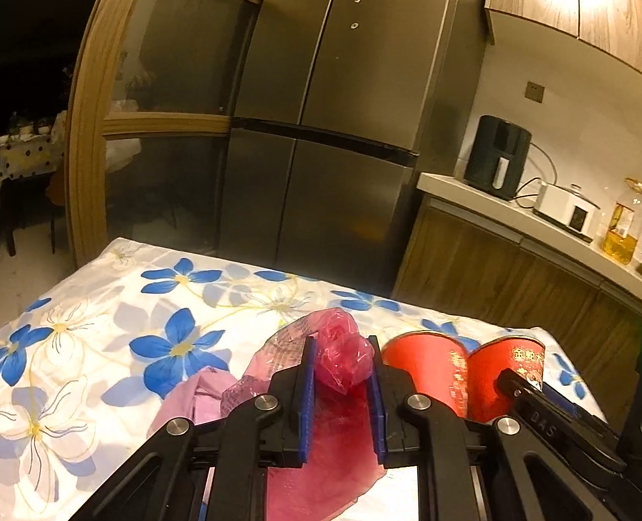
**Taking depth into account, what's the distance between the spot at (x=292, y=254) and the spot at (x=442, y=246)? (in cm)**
47.4 cm.

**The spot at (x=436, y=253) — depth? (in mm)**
830 mm.

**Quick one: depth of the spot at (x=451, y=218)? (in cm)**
77.9 cm.

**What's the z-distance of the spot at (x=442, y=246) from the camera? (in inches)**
32.1 in.

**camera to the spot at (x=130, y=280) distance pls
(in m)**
0.300 m.

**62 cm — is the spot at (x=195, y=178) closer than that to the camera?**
No.

